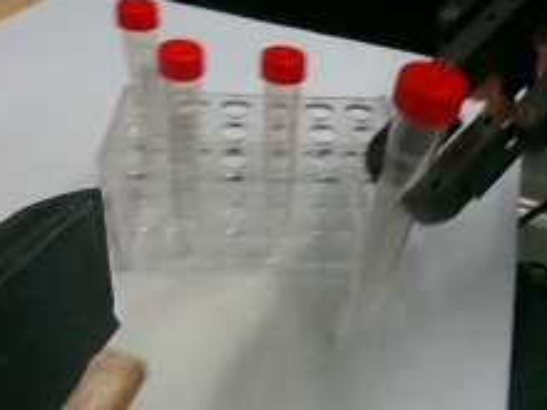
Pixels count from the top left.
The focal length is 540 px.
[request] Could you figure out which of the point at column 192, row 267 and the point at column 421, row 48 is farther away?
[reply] The point at column 421, row 48.
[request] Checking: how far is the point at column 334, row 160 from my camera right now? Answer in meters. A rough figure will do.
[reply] About 0.28 metres.
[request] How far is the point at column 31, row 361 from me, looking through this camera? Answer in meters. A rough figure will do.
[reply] About 0.07 metres.
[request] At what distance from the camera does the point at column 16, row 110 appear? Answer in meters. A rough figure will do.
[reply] About 0.43 metres.
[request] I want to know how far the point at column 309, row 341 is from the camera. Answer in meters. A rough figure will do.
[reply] About 0.28 metres.
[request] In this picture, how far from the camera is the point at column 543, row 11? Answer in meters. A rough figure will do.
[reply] About 0.19 metres.
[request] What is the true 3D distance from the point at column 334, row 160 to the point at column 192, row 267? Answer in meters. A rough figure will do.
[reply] About 0.10 metres.
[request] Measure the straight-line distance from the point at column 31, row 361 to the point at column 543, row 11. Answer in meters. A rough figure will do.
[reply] About 0.20 metres.
